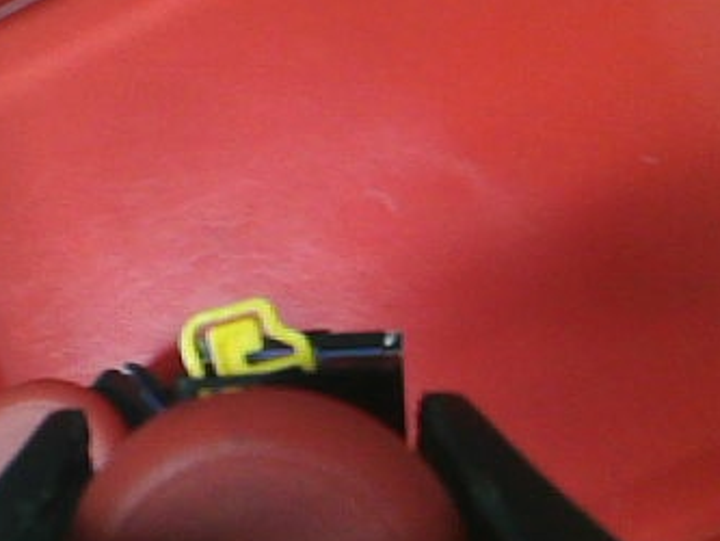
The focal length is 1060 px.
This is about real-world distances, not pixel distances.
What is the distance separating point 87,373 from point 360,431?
0.717 feet

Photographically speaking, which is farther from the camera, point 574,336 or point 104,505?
point 574,336

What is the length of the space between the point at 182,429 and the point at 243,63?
0.743 feet

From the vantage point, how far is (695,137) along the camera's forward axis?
0.290 meters

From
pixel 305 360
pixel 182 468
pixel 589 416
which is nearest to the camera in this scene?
pixel 182 468

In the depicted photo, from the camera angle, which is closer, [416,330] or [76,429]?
[76,429]

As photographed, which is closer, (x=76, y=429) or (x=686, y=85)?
(x=76, y=429)

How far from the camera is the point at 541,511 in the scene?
9.2cm

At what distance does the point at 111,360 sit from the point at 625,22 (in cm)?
16.9

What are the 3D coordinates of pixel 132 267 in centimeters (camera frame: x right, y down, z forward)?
(-6.4, -0.1, 29.8)

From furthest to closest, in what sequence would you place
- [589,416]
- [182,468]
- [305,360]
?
[589,416]
[305,360]
[182,468]

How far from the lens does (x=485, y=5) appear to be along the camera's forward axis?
29.8 centimetres

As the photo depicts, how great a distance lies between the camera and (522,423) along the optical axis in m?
0.284

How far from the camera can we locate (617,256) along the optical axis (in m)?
0.287

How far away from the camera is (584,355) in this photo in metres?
0.285

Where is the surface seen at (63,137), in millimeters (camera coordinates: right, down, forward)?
(-87, -39, 305)

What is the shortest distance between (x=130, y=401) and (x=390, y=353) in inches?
5.69

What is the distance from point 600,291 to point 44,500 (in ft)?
0.702

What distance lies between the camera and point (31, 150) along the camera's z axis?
0.305 m

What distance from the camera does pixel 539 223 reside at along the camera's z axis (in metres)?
0.289

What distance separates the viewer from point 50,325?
11.73 inches

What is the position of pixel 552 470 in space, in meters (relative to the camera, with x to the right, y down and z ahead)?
(0.048, 0.050, 0.282)

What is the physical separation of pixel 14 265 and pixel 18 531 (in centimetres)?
22.7
